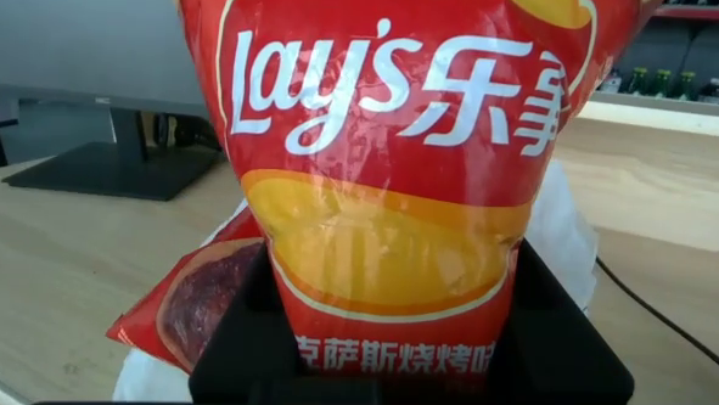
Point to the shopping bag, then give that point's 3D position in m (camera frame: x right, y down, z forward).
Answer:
(569, 230), at (0.165, 0.022, 0.312)

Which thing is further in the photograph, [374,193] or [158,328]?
[158,328]

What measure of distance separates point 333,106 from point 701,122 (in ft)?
1.506

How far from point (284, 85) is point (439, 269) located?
0.126ft

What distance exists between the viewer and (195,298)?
10.4 cm

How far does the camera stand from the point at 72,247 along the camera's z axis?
40.0 cm

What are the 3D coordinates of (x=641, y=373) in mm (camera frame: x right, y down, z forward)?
(207, 126, 289)

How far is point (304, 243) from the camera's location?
66 millimetres

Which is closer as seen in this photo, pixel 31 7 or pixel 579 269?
pixel 579 269

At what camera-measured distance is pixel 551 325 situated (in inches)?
2.93

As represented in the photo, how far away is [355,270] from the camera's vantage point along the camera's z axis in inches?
2.55

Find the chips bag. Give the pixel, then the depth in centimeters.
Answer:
[395,169], 6.1 centimeters

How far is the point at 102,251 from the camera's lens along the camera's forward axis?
39.9cm

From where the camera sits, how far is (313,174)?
0.206 feet

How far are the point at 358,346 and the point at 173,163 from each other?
24.32 inches

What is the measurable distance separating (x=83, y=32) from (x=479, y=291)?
0.658 metres

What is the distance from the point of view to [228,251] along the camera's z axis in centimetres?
11.1

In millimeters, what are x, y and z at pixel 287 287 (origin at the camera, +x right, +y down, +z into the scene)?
(-13, 15, 71)
